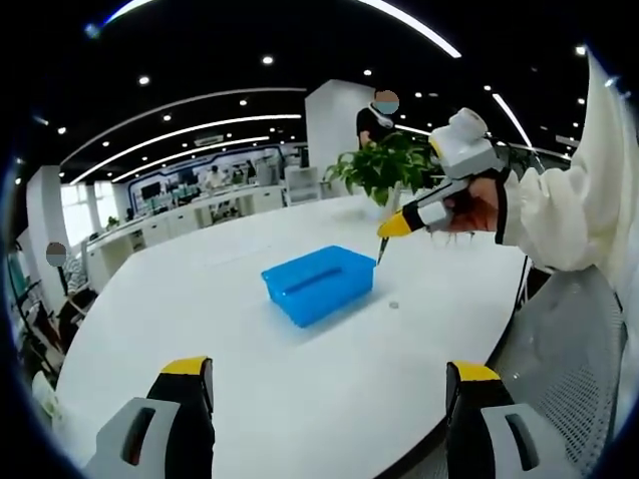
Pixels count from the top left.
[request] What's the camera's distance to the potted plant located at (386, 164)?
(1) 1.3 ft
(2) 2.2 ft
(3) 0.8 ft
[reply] 2
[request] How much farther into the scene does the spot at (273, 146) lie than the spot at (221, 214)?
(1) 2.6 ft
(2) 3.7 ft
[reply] 2
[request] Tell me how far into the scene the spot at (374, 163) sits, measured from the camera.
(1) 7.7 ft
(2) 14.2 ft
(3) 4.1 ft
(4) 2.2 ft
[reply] 4
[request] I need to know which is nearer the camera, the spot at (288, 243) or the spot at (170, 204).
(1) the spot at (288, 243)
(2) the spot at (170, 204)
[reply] 1
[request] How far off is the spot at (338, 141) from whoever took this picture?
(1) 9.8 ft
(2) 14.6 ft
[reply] 1
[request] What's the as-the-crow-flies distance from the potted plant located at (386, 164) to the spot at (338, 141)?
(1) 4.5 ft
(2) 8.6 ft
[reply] 2
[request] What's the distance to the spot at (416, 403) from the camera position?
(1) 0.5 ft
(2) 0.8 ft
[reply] 1
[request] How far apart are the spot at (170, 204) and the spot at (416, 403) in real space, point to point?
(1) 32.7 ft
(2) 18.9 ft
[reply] 2
